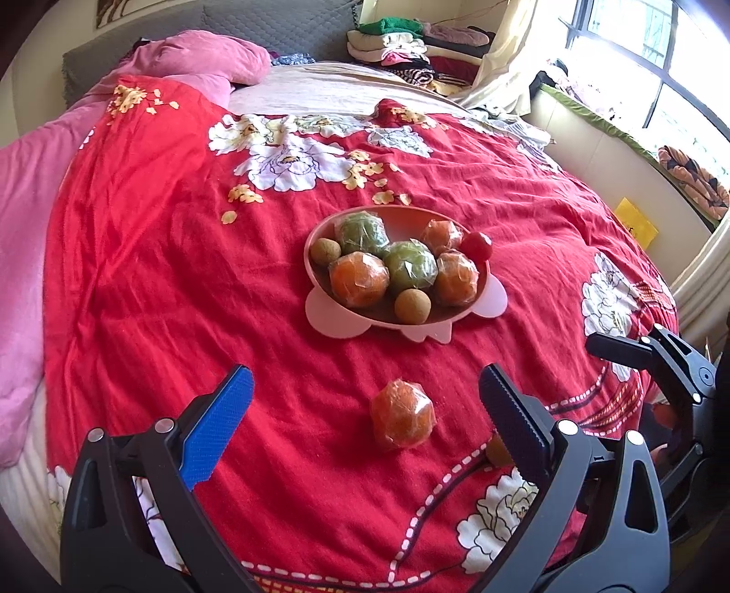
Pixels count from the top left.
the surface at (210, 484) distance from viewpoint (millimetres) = 109
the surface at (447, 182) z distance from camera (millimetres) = 334
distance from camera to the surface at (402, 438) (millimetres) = 134
